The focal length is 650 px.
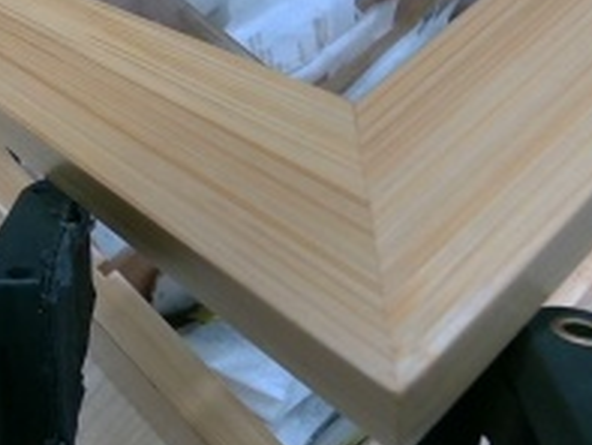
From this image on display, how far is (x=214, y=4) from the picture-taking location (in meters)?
0.198

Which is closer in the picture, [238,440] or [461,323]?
[461,323]

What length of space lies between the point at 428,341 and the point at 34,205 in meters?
0.059

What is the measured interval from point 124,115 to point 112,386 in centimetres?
13.9

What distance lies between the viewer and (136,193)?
3.25 inches

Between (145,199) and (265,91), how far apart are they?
0.077 ft

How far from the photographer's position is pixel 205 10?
0.197 metres

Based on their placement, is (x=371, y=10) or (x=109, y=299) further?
(x=371, y=10)

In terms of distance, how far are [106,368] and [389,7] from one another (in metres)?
0.141

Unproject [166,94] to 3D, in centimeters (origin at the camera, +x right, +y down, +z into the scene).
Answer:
(-1.9, -1.8, 9.3)

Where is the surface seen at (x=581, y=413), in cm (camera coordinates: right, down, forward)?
(2.7, 1.8, 6.8)

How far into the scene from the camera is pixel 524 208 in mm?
77

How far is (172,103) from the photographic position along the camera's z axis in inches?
3.62

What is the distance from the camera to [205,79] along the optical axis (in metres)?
0.094

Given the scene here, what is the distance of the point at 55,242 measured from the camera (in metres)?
0.083

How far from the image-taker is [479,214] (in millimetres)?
77

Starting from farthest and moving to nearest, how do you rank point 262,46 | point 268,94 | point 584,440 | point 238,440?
point 262,46, point 238,440, point 268,94, point 584,440

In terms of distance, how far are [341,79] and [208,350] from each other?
0.269 feet

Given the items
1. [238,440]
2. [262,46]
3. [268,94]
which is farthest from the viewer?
[262,46]

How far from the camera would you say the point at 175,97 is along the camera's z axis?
93 millimetres

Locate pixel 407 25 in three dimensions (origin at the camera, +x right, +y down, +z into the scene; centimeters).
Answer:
(3.0, -5.6, 19.8)
